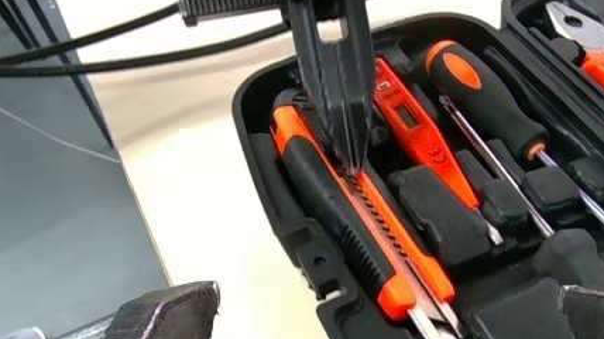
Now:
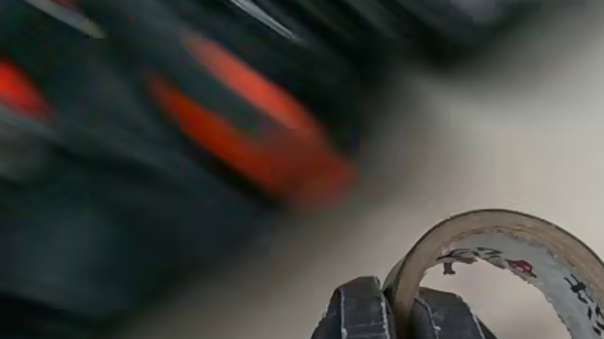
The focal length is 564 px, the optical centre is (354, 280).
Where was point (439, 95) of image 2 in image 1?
out of view
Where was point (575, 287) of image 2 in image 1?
out of view
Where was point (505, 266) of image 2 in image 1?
out of view
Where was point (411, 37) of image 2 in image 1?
out of view
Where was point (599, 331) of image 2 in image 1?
out of view
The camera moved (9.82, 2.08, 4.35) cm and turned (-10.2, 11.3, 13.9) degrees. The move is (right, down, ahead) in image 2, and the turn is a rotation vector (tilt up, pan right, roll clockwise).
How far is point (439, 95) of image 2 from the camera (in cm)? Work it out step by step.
Same point in image 1: out of view, so can't triangulate
Estimated depth ≈ 17.0 cm
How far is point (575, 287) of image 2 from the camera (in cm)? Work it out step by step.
Same point in image 1: out of view, so can't triangulate
Estimated depth ≈ 11.3 cm
